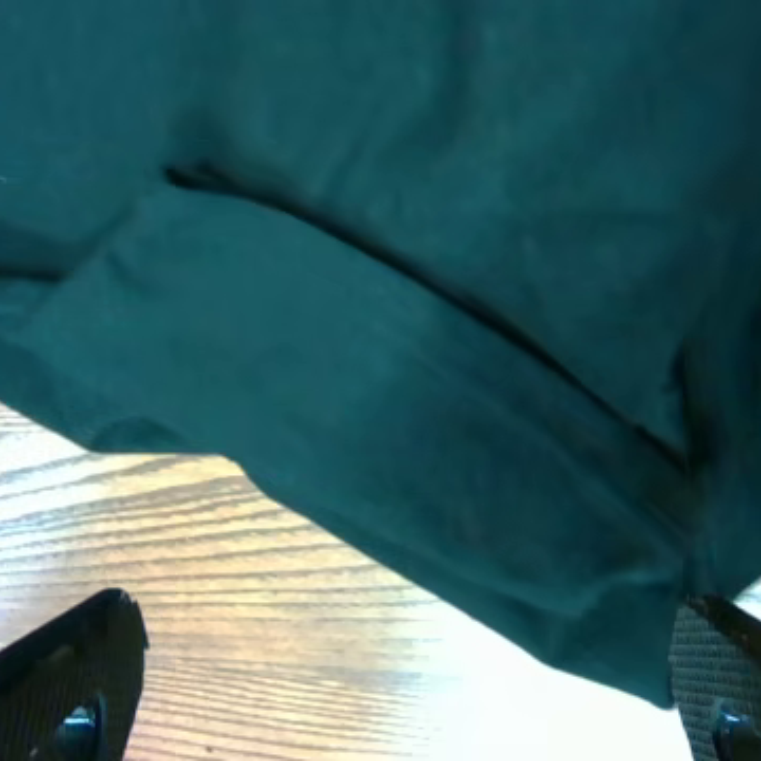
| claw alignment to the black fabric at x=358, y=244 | 1.4 cm left; 2.6 cm up |
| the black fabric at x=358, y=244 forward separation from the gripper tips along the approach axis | 11.8 cm |
